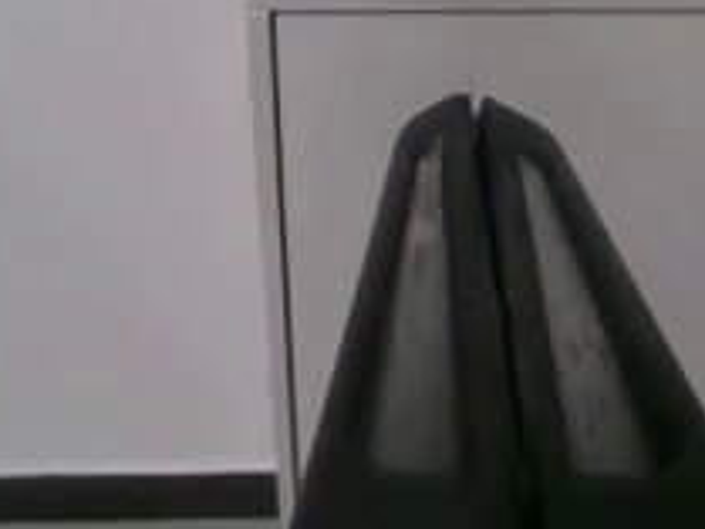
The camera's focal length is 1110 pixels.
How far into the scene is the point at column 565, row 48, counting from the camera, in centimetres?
approx. 45.6 cm
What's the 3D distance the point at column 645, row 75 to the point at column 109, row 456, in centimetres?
approx. 78.1 cm
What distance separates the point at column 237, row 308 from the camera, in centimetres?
approx. 96.6 cm
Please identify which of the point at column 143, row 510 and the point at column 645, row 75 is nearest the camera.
the point at column 645, row 75
